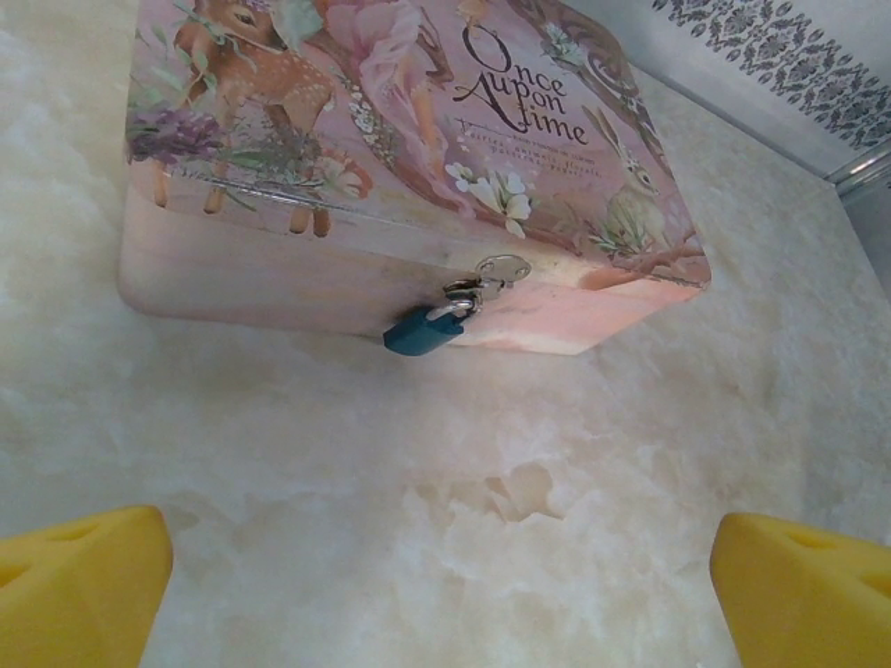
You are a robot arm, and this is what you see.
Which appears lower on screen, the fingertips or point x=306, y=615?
Point x=306, y=615 is lower in the image.
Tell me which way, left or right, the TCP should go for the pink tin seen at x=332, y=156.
The answer is left.
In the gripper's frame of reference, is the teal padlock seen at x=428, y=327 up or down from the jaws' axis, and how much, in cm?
The gripper should go 2.1 cm down.
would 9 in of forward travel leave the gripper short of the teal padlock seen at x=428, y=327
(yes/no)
No
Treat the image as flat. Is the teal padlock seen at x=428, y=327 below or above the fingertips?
In the image, the teal padlock seen at x=428, y=327 is above the fingertips.
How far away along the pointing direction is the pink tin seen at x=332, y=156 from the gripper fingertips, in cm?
The pink tin seen at x=332, y=156: 10.5 cm.
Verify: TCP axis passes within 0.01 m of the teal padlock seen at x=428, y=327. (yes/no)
No
